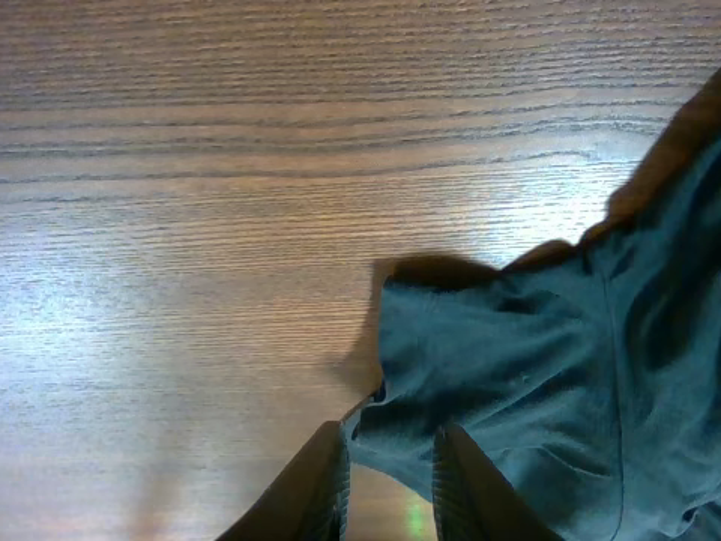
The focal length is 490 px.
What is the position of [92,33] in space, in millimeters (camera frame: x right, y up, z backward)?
(-91, 80, -169)

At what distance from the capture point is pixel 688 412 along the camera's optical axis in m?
0.218

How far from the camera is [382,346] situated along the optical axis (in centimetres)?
23.0

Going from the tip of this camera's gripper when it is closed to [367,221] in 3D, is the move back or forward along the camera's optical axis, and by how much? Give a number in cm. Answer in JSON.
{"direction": "forward", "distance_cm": 10.9}

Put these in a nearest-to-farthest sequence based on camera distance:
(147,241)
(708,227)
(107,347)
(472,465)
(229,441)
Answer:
(472,465)
(708,227)
(147,241)
(107,347)
(229,441)

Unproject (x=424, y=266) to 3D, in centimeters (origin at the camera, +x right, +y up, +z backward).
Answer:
(2.9, 0.2, -21.4)

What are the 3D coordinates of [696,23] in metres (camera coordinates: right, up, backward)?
(0.113, 0.083, -0.155)

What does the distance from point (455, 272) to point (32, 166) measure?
6.98 inches

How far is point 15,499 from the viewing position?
0.332m

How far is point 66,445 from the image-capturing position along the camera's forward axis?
0.977 ft

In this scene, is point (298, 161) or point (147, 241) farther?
point (147, 241)

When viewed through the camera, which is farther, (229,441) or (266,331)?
(229,441)

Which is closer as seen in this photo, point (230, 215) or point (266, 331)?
point (230, 215)

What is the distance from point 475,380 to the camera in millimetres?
243

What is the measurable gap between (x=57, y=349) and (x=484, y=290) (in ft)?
0.698

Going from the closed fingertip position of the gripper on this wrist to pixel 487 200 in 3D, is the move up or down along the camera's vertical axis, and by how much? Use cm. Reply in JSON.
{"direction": "up", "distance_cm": 6.3}

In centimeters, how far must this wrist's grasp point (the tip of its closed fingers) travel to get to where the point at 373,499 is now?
25.1

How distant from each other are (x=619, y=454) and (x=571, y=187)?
14.5cm

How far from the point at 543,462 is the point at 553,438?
0.078 feet

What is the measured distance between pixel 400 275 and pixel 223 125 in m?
0.095

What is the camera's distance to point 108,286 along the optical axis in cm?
22.9

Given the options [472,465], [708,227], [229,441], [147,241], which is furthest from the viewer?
[229,441]

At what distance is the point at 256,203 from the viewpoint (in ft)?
0.661

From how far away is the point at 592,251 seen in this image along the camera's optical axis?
20.0cm

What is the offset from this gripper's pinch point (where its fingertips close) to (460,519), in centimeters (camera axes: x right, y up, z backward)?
(0.9, -0.1, 2.5)

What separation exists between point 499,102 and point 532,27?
2.6 cm

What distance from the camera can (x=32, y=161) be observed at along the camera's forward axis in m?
0.196
